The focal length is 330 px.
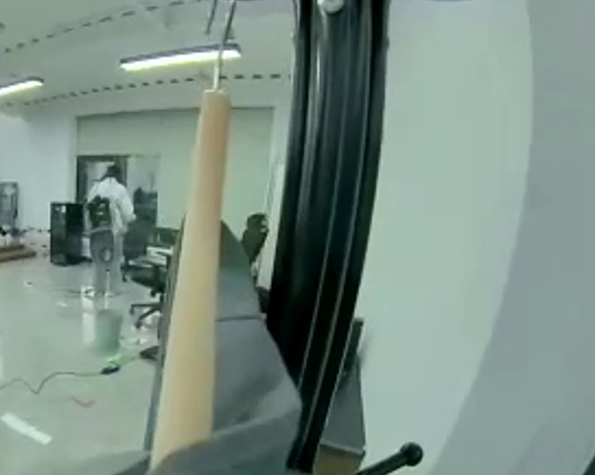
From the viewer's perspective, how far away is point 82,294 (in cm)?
303.4

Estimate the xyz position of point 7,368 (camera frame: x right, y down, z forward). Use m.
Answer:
(-1.822, 0.836, 1.456)

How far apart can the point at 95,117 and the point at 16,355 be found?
381.0cm

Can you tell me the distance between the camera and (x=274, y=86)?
4.027 metres

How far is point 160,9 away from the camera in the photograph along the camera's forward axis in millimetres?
2425

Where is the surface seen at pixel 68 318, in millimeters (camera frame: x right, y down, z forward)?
(-2019, 709, 2404)

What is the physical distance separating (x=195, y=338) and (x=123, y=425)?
1.810 m

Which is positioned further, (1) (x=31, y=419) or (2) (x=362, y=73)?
(1) (x=31, y=419)

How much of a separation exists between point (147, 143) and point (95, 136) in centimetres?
89.4

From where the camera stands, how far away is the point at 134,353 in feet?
6.983

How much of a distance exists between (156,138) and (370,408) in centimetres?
437.1

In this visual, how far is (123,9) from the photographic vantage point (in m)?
2.384

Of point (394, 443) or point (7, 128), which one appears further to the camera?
point (7, 128)

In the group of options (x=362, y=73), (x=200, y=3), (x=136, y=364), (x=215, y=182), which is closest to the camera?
(x=215, y=182)

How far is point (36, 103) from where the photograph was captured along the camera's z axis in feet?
13.009

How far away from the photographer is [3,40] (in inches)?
91.10

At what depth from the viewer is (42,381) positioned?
1469 mm

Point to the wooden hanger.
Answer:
[187, 272]
